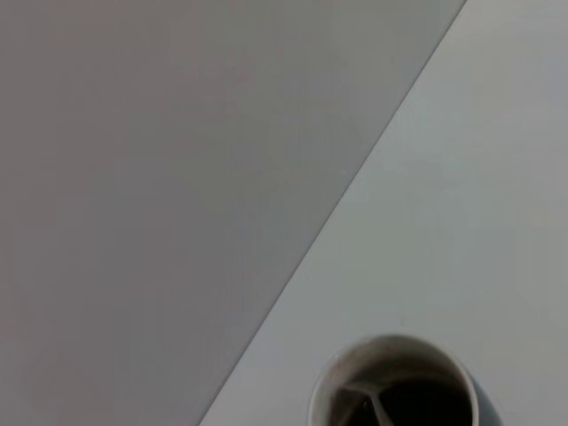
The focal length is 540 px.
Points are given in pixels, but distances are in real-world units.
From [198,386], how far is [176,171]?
157mm

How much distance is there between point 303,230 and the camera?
43.1 centimetres

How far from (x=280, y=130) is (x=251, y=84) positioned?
0.04m

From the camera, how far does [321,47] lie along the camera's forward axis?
1.301 ft

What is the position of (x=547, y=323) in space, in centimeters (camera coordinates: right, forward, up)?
(16.1, 32.7, -6.5)

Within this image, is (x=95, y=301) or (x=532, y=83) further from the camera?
(x=532, y=83)

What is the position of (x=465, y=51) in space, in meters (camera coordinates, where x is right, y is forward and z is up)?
(0.179, 0.520, 0.156)

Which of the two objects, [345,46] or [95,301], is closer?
[95,301]

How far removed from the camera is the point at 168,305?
341 mm

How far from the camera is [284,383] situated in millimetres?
376

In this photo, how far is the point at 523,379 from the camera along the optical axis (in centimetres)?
31.2

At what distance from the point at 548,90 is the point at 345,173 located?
176mm

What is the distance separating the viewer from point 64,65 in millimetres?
253

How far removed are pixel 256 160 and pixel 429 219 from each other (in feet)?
0.46

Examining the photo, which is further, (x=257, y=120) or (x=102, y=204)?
(x=257, y=120)

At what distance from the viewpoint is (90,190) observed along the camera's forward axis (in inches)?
11.01

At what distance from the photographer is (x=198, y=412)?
38.5 cm
